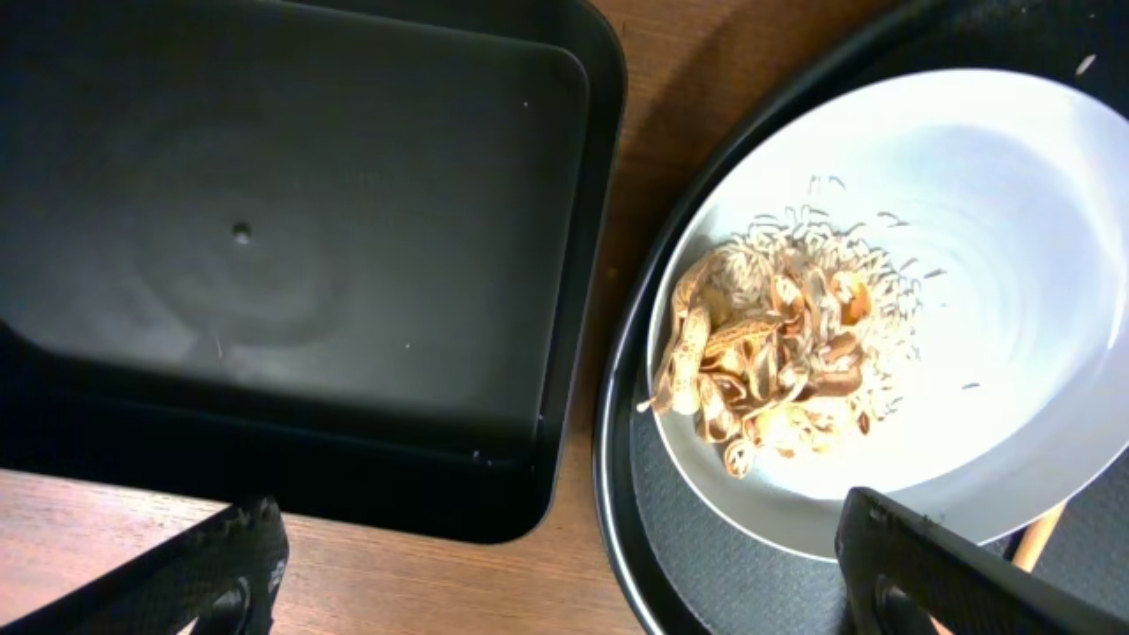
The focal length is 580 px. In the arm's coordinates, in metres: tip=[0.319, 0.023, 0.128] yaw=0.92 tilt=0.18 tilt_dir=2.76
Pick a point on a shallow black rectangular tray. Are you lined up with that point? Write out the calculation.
Shallow black rectangular tray: pixel (265, 230)
Spot straight below the gripper: (580, 312)
Gap right in the picture ≈ -0.122 m
Gap up in the picture ≈ 0.029 m
Picture right, in the arm's axes = (cos(yaw), sin(yaw)) = (cos(0.92), sin(0.92)) = (0.606, 0.796)
Picture up, in the arm's axes = (-sin(yaw), cos(yaw)) = (-0.796, 0.606)
Move = gap right × picture right + gap up × picture up = -0.122 × (0.606, 0.796) + 0.029 × (-0.796, 0.606) = (-0.097, -0.080) m
New position = tip + move = (0.319, 0.023) + (-0.097, -0.080) = (0.222, -0.057) m
Length of the move = √((-0.097)² + (-0.080)²) = 0.126 m
Lined up (within 0.02 m)? 0.126 ≥ 0.02, so no
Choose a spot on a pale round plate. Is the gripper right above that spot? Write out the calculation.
Pale round plate: pixel (988, 230)
Spot straight below the gripper: (580, 312)
Gap right in the picture ≈ 0.147 m
Gap up in the picture ≈ 0.034 m
Picture right, in the arm's axes = (cos(yaw), sin(yaw)) = (cos(0.92), sin(0.92)) = (0.606, 0.796)
Picture up, in the arm's axes = (-sin(yaw), cos(yaw)) = (-0.796, 0.606)
Move = gap right × picture right + gap up × picture up = 0.147 × (0.606, 0.796) + 0.034 × (-0.796, 0.606) = (0.062, 0.138) m
New position = tip + move = (0.319, 0.023) + (0.062, 0.138) = (0.381, 0.161) m
Length of the move = √(0.062² + 0.138²) = 0.151 m
Lined up (within 0.02 m)? 0.151 ≥ 0.02, so no
